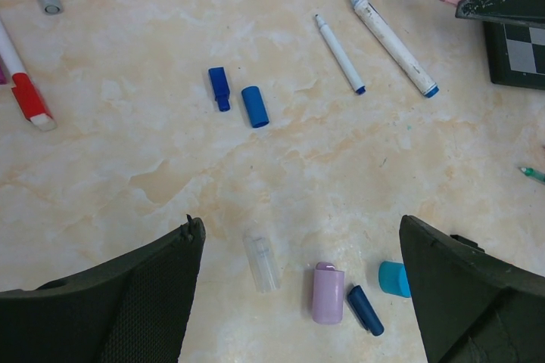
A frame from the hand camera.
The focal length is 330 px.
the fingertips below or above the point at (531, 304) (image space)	above
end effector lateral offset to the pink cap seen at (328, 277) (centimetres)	right: 1.8
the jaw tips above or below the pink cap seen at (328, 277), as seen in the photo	above
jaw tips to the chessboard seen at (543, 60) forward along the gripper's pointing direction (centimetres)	25.1
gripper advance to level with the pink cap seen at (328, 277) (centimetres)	2.2
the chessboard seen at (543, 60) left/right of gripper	right
